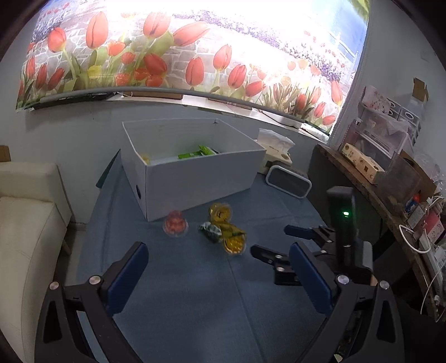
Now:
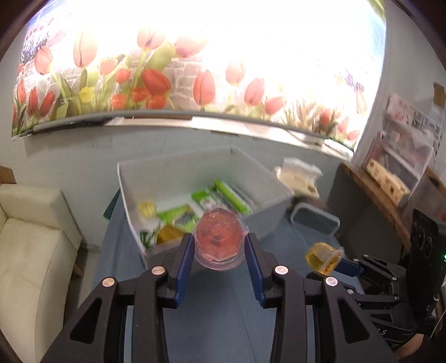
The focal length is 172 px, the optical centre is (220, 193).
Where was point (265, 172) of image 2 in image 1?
[243, 135]
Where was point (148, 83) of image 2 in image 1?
[149, 65]
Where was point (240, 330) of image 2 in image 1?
[222, 260]
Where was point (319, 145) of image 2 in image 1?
[296, 128]
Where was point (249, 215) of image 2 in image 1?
[227, 155]
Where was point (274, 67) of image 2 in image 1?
[255, 57]
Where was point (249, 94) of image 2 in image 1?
[231, 78]
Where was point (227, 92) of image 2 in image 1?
[214, 76]
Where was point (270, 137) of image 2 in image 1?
[250, 116]
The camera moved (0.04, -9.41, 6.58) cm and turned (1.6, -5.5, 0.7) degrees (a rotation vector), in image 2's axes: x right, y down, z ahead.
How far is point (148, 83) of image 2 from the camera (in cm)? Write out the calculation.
Match in image 1: (149, 65)
Lens distortion: too large to triangulate
Estimated depth ≈ 34.3 cm
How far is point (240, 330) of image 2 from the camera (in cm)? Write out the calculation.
Match in image 1: (222, 260)
Lens distortion: too large to triangulate
Estimated depth ≈ 20.4 cm
